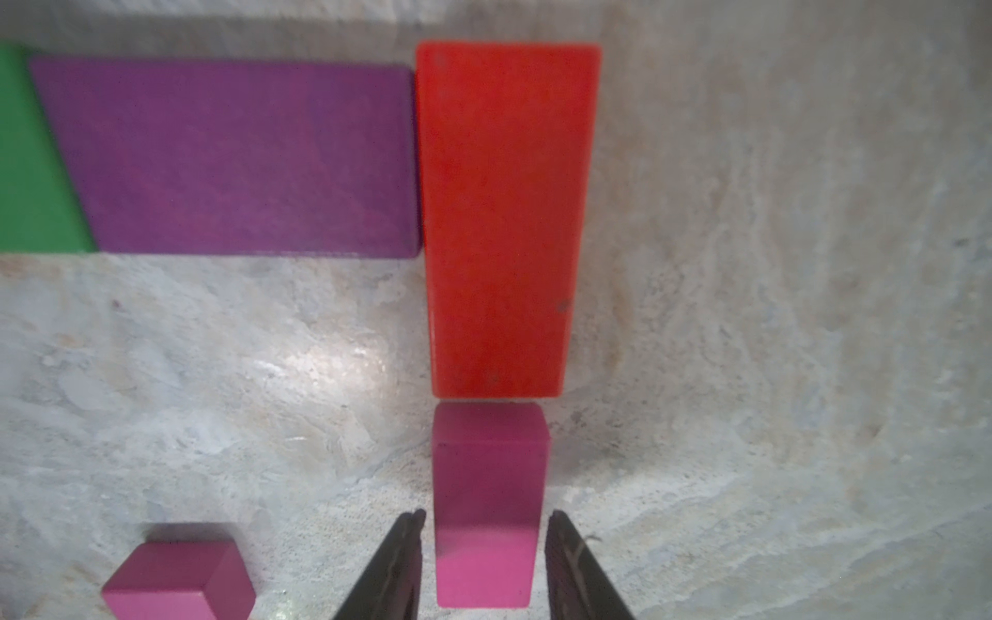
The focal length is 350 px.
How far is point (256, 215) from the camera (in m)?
0.065
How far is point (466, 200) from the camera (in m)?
0.062
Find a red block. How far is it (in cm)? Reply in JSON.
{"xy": [504, 99], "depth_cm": 5.6}
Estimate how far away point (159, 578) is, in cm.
10.5
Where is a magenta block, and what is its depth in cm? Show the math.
Pixel: (491, 444)
Endpoints: (434, 504), (541, 505)
Size in the image = √((541 − 434)² + (505 − 504)²) = 107 px
Real size ≈ 2.6 cm
Depth = focal length × real size / size in the image = 350 × 2.6 / 107 = 8.5 cm
